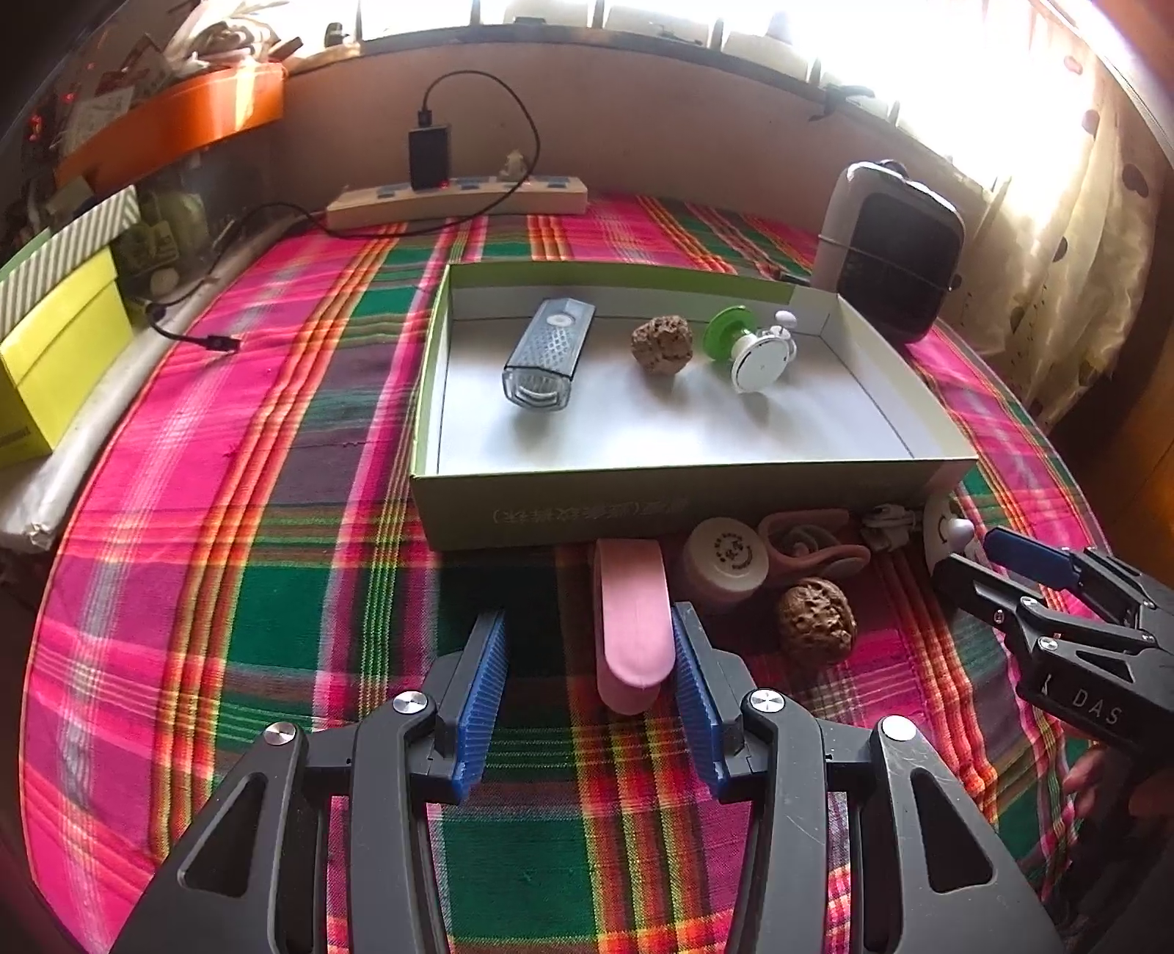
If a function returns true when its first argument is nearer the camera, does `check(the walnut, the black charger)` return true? yes
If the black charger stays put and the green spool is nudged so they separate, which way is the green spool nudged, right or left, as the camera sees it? right
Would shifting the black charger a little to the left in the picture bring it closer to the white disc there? no
